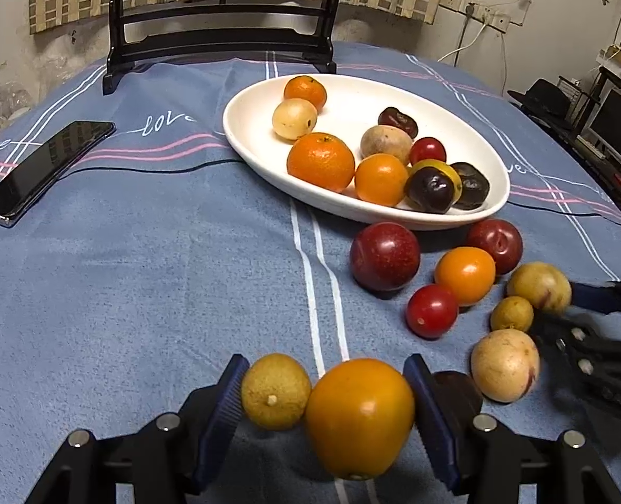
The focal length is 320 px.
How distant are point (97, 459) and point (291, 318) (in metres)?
0.114

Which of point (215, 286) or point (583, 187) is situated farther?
point (583, 187)

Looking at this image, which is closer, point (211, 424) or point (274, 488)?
point (211, 424)

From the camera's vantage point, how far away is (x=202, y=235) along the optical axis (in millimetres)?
185

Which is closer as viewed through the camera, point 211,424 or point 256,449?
point 211,424

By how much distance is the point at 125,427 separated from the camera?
4.22 inches

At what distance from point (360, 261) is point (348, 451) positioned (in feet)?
0.330

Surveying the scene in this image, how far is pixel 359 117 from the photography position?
1.071ft

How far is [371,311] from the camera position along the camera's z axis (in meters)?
0.165

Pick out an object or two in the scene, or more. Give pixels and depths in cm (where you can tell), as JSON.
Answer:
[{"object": "phone", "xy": [47, 169]}, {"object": "orange fruit", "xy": [359, 416], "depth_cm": 8.4}, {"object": "white oval plate", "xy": [241, 137]}, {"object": "small yellow fruit", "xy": [512, 314], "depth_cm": 15.3}, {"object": "small yellow-green fruit", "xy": [275, 391], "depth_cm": 10.0}, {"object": "pale fruit", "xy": [504, 373], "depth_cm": 12.4}]

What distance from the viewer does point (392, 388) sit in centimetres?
9.0

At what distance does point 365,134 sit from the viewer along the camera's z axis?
251 mm

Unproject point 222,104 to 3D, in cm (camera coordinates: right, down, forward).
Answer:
(-9.5, -16.0, 31.5)

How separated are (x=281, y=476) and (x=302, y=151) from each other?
0.584ft

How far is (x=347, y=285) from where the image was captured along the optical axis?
173 mm

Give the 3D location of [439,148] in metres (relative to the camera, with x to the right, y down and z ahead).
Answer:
(0.099, -0.082, 0.230)

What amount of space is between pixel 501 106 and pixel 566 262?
16.11 inches

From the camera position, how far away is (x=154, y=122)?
0.910ft
